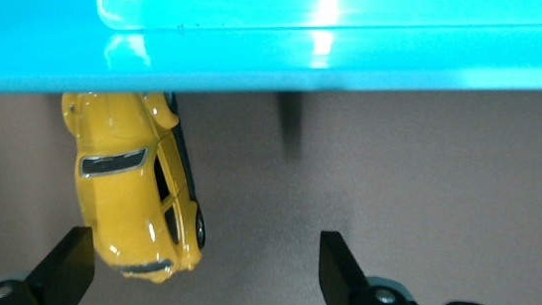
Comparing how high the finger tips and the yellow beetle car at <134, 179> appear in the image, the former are lower.
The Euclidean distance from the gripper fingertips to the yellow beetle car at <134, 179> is 0.044 m.
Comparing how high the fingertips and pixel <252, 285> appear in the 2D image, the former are higher.
